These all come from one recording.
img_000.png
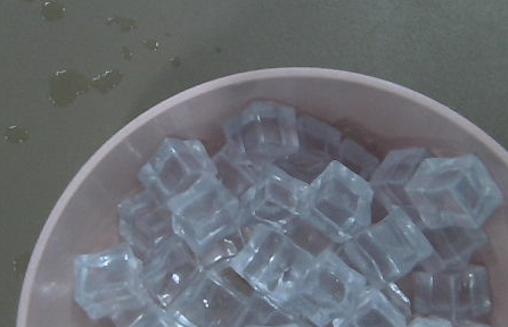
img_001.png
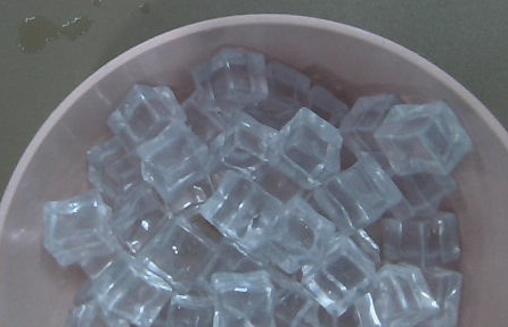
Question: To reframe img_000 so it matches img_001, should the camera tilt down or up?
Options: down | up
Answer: down

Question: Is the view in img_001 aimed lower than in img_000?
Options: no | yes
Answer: yes

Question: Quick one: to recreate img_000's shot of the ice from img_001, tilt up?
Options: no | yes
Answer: yes

